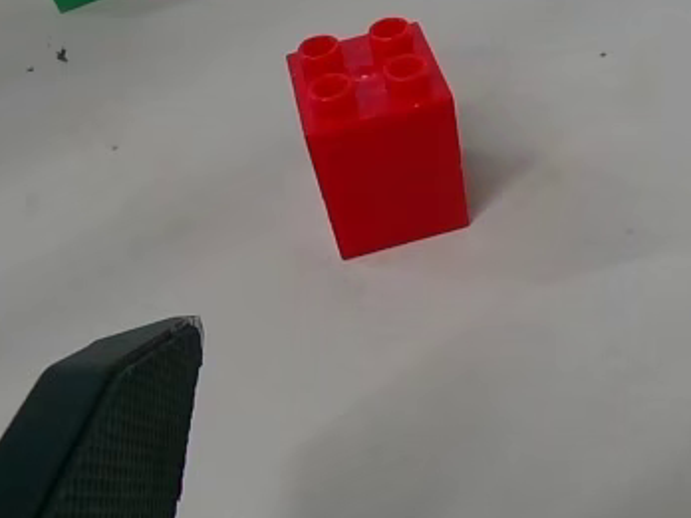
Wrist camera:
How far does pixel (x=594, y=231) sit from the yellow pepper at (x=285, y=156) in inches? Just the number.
Not in the image.
Point to the red cube.
(x=382, y=137)
